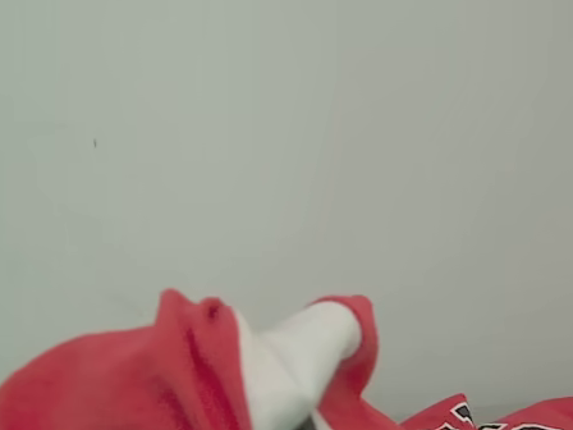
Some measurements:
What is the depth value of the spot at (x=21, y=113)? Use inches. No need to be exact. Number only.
23

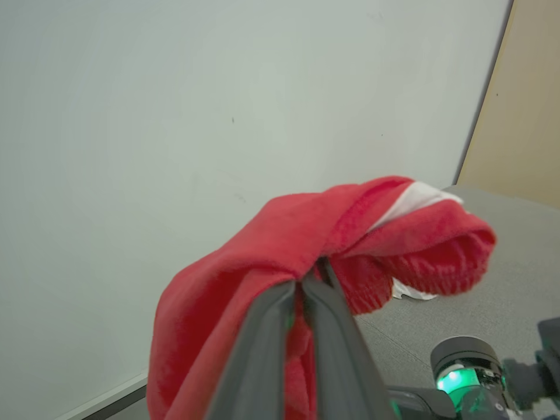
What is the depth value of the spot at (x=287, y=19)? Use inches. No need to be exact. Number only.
23

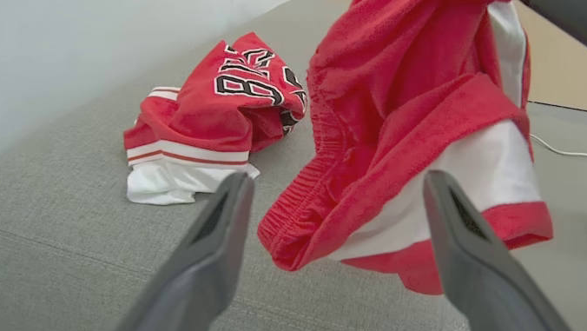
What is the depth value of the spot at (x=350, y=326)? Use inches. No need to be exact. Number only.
13

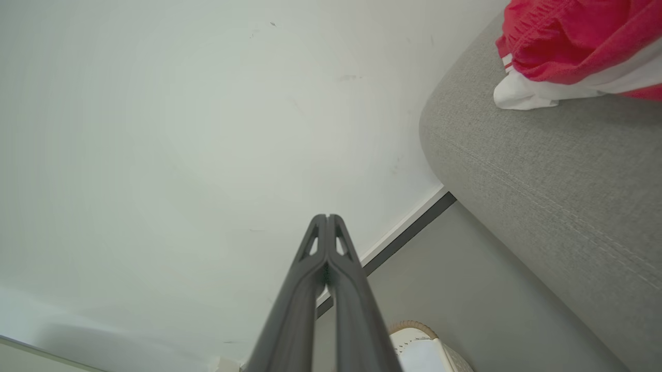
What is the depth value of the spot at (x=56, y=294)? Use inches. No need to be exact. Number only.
28

